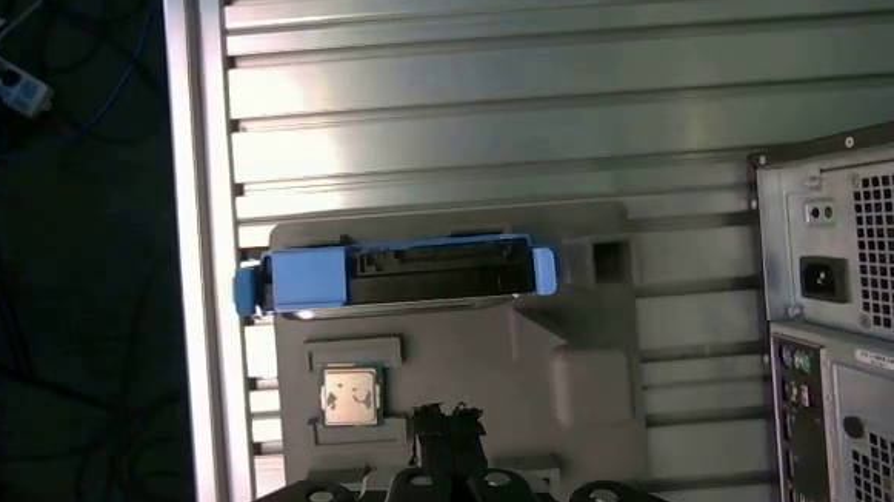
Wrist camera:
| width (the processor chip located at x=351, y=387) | 33 millimetres |
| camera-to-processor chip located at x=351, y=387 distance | 350 millimetres |
